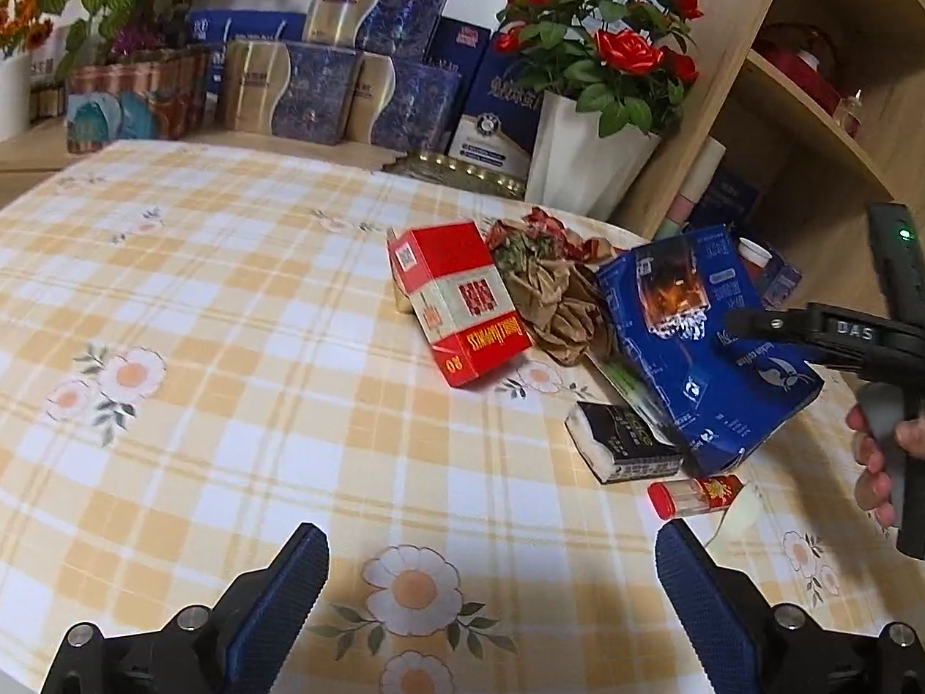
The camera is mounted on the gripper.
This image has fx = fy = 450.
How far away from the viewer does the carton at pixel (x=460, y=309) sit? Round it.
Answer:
24 cm
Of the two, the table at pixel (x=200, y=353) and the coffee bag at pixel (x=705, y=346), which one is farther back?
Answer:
the coffee bag
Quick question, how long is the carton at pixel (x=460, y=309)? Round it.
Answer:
9 cm
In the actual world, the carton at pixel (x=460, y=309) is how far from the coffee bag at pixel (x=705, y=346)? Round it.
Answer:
16 cm
